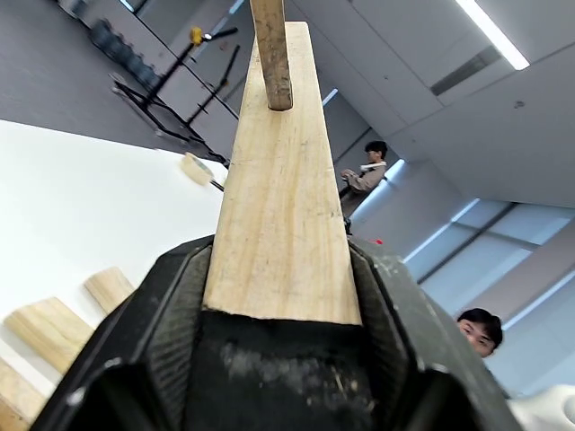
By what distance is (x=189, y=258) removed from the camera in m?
0.07

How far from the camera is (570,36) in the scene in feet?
5.19

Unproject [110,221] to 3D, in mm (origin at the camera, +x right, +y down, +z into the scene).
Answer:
(-274, -13, 426)

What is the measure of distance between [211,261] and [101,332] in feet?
0.11

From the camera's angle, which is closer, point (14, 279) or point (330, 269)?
point (330, 269)

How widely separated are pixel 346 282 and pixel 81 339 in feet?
0.88

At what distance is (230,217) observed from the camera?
91mm

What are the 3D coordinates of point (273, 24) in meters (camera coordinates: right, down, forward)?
(-0.005, -0.076, 0.101)

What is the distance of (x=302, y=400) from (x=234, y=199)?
6.4 centimetres

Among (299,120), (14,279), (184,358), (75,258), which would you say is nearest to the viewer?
(184,358)

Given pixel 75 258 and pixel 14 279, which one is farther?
pixel 75 258

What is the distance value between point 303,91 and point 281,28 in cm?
3.5

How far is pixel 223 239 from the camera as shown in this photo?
0.280ft

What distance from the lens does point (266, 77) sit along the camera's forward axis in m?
0.12

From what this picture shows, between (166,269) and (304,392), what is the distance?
45mm

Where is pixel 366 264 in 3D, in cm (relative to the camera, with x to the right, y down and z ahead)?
(2.1, 0.9, 7.3)

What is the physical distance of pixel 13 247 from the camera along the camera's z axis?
0.900 ft

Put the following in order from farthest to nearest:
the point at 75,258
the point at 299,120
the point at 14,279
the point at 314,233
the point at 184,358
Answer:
the point at 75,258, the point at 14,279, the point at 299,120, the point at 314,233, the point at 184,358

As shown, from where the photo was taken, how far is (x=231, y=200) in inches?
3.74

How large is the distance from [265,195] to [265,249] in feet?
0.07

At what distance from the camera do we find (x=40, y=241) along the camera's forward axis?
305 mm

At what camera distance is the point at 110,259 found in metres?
0.37

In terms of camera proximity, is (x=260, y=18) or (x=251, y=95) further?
(x=251, y=95)
